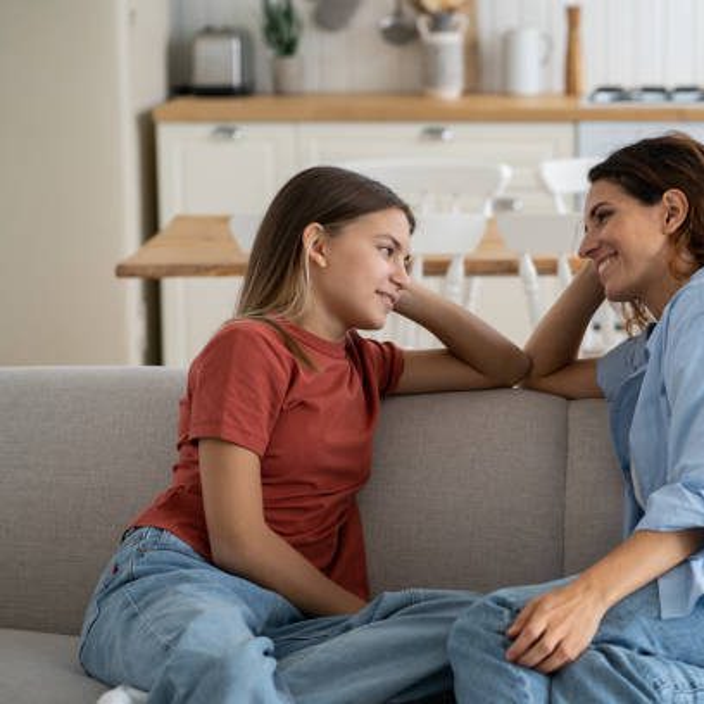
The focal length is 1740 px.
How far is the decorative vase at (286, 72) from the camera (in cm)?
546.9
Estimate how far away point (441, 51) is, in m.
5.30
